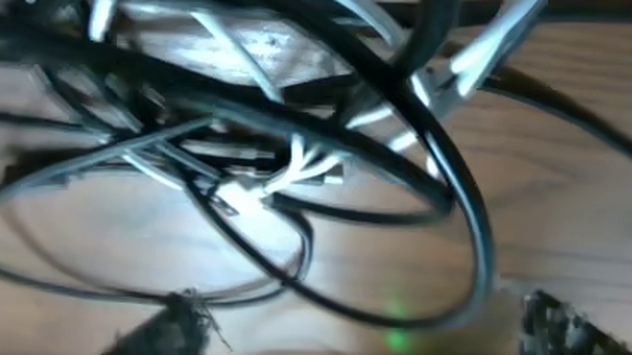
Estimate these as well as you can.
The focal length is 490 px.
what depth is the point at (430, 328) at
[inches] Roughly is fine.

11

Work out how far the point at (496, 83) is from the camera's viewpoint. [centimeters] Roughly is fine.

15

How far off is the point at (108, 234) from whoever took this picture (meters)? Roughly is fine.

0.22

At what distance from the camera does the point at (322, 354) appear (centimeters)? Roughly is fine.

31

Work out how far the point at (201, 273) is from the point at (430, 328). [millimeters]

135

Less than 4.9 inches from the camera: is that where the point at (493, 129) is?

No.

